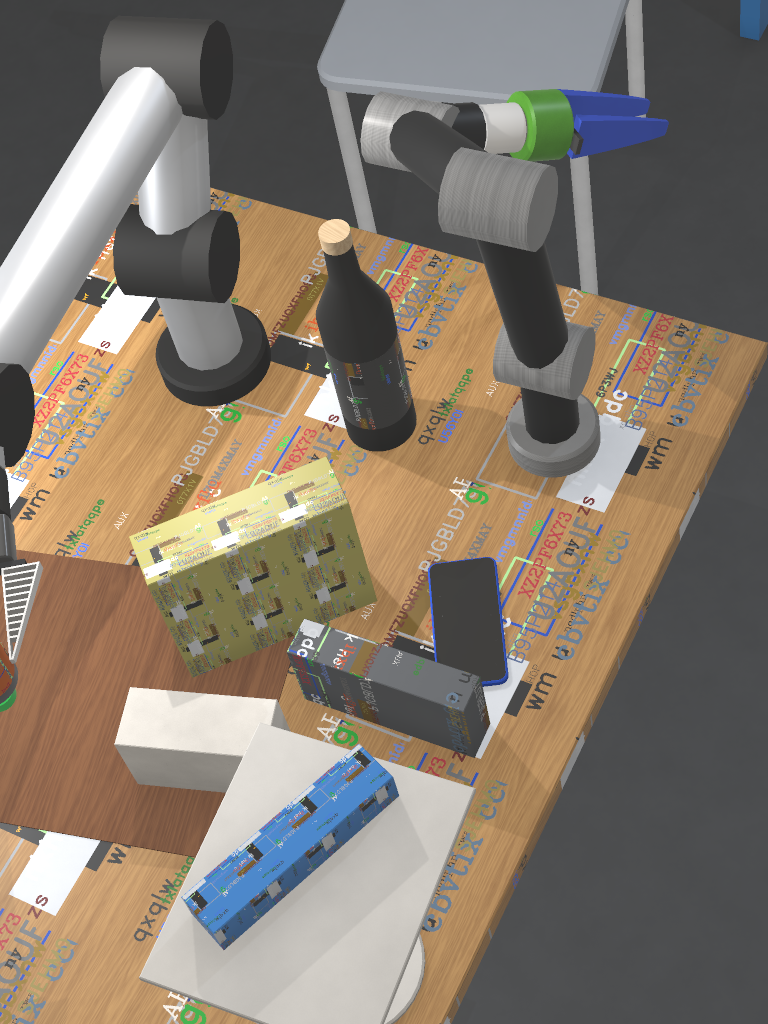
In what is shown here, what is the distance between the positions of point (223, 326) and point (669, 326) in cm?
47.8

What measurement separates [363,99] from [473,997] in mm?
1731

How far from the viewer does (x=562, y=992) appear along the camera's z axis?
237.9cm

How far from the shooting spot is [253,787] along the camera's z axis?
4.879ft

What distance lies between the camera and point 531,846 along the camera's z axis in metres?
1.64

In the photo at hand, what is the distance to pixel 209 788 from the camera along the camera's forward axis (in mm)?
1700

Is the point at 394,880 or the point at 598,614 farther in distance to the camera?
the point at 598,614

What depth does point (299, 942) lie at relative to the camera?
1.41 meters

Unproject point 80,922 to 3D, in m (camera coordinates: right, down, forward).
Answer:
(-0.279, 0.377, 1.653)

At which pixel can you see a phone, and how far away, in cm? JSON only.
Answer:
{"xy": [468, 618], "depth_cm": 176.2}

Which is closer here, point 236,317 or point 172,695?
point 172,695

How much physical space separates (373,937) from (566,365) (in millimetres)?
592

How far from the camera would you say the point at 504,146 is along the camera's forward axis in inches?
72.11

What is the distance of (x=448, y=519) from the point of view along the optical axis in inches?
72.44

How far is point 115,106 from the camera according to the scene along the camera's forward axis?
171.3 centimetres

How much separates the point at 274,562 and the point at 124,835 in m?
0.29

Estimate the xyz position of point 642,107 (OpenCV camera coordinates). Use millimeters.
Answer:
(277, -433, 1926)

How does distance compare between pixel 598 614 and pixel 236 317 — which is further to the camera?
pixel 236 317
